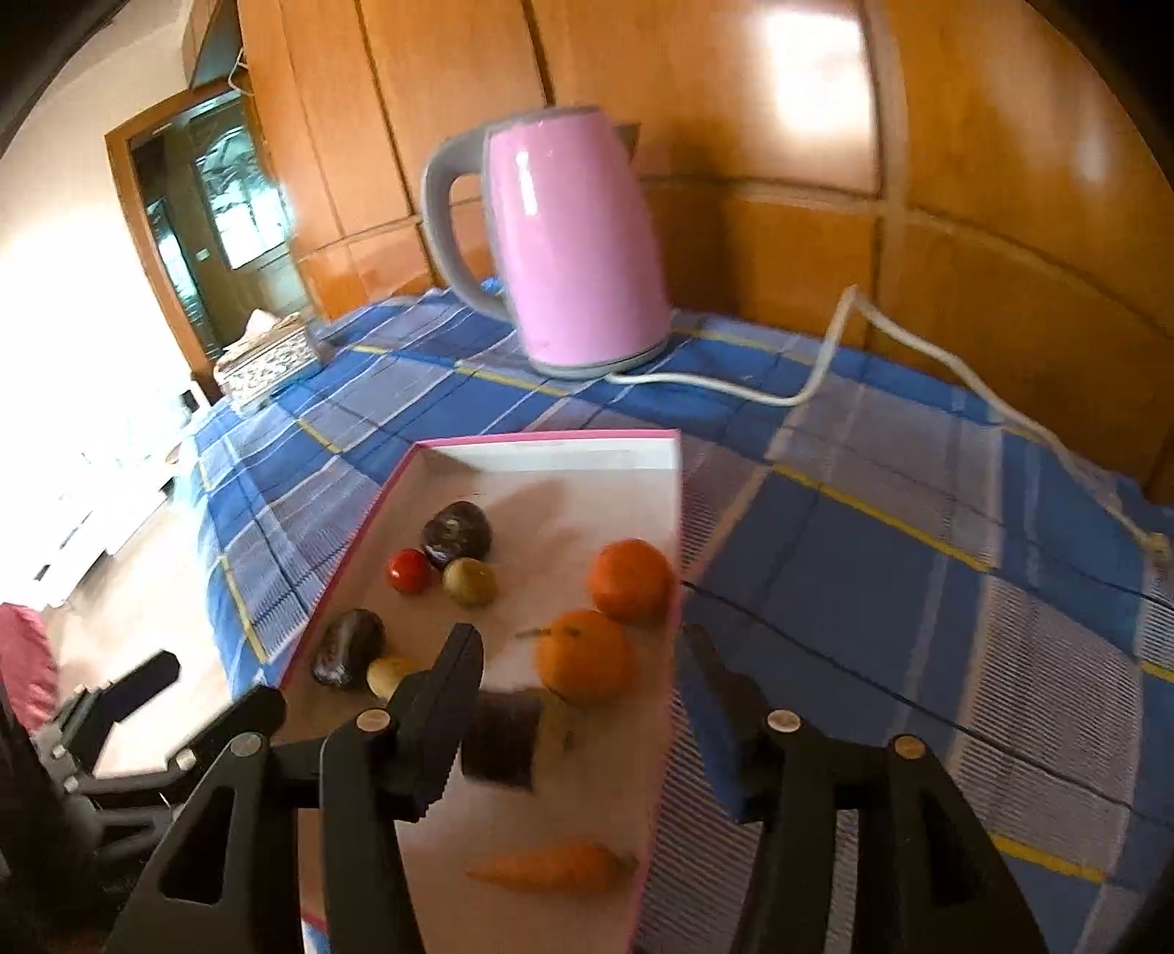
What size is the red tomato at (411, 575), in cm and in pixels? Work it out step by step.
Actual size ≈ 2.6 cm
Endpoints: (395, 554), (423, 591)
Size in pixels = √((423 - 395)² + (591 - 554)²) = 46 px
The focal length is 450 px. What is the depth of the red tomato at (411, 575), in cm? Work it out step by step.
Distance = focal length × actual size / size in pixels = 450 × 2.6 / 46 = 25.4 cm
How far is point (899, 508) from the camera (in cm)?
23.6
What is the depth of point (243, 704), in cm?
10.6
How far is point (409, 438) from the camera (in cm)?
38.6
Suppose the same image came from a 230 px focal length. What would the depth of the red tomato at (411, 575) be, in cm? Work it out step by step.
Distance = focal length × actual size / size in pixels = 230 × 2.6 / 46 = 13.0 cm
